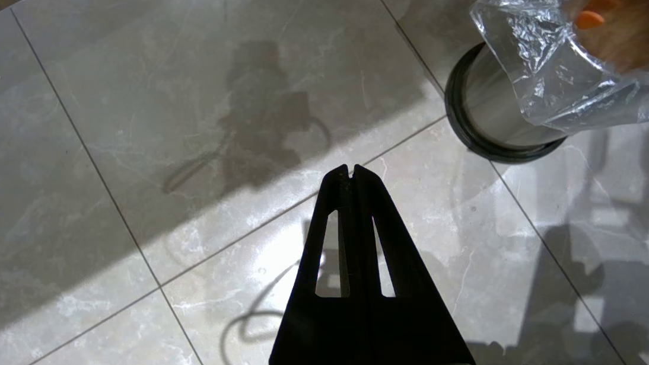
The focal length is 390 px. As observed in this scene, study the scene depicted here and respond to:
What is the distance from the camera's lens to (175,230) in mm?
666

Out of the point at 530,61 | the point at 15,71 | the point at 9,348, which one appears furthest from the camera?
the point at 15,71

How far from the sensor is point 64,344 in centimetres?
63.9

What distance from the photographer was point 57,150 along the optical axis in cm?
69.0

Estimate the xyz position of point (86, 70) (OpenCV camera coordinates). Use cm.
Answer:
(-44.2, -20.8, 71.6)

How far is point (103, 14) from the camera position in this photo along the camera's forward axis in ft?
2.419

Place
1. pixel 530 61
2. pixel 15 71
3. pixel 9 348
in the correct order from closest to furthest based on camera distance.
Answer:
pixel 530 61
pixel 9 348
pixel 15 71

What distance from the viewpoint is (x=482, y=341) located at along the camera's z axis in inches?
25.19

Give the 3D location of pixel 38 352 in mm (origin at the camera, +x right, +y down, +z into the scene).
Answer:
(-491, 291, 637)

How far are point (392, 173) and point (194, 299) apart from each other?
404mm

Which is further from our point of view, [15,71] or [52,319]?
[15,71]

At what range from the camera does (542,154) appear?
68.6cm

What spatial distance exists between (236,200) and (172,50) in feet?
1.022

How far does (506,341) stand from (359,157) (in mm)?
397

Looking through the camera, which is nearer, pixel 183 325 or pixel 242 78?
pixel 183 325

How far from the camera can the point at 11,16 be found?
73.7 centimetres

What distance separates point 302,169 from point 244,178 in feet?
0.341

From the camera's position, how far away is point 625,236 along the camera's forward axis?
0.669 m

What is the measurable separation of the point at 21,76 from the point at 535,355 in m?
1.042

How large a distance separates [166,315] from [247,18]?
0.558 metres

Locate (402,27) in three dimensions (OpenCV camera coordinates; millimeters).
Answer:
(146, -290, 737)

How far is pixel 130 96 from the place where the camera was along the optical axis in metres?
0.708

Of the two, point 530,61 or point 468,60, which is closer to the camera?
point 530,61
